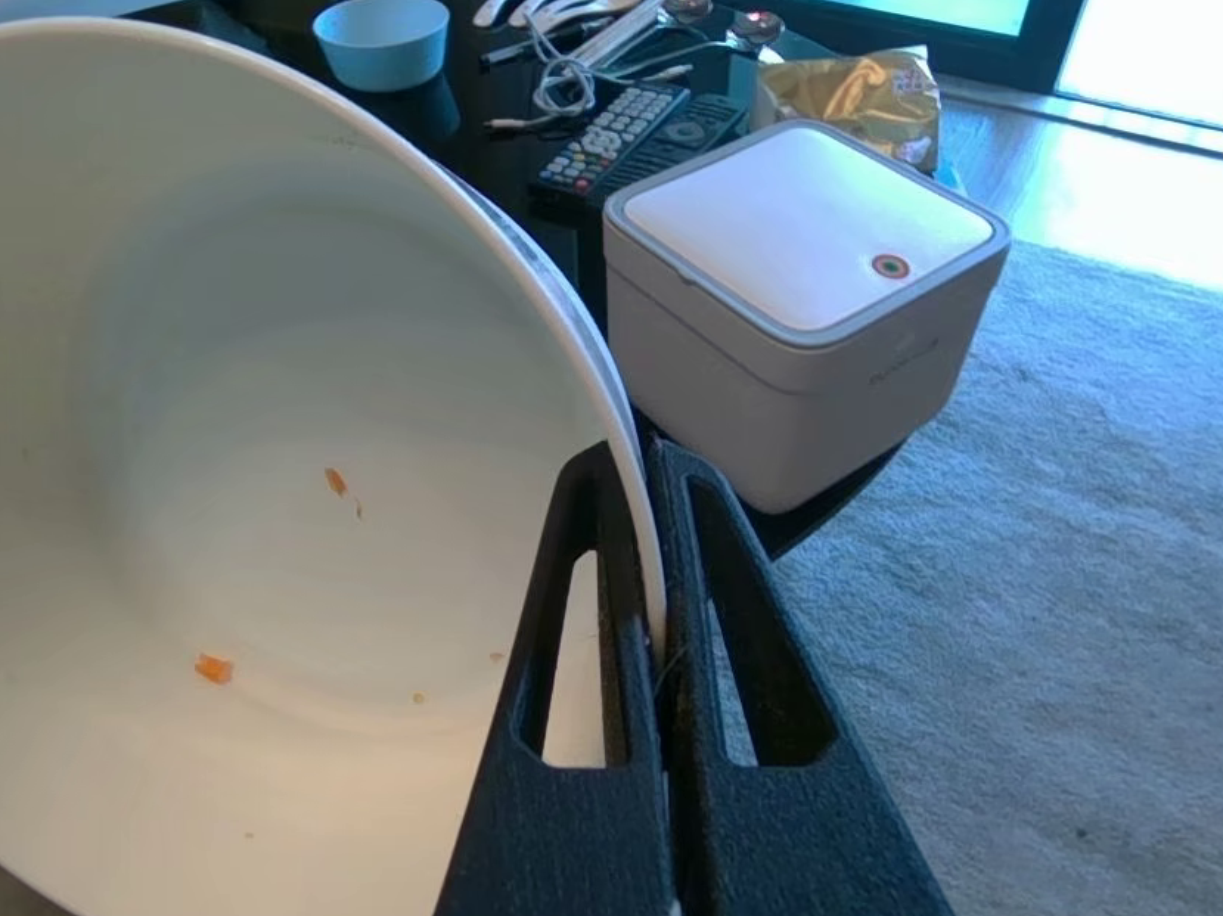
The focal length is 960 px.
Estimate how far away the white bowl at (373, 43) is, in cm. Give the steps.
Actual size ≈ 10.6 cm
Edges: (320, 43), (444, 43)
Size in the image = 444 − 320 = 124 px
Distance from the camera = focal length × actual size / size in the image = 960 × 10.6 / 124 = 82.1 cm
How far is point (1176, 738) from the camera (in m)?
0.872
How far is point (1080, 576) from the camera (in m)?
1.002
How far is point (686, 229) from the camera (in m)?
0.449
